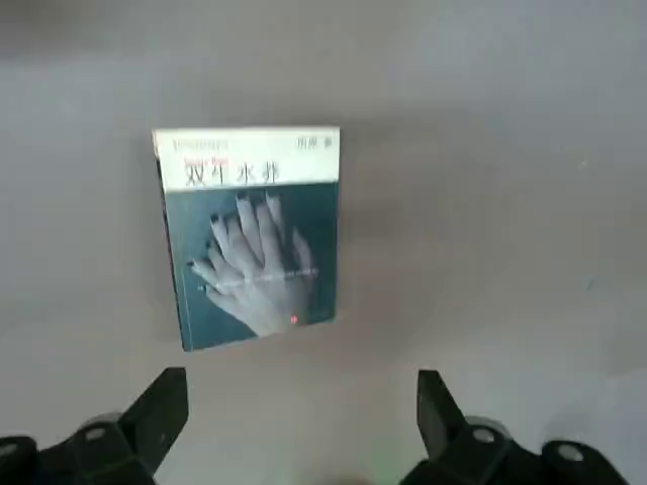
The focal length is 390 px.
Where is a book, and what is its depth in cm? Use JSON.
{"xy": [250, 194], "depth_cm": 36.6}
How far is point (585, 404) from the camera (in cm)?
61.5
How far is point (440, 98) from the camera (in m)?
0.397
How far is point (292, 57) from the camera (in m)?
0.355
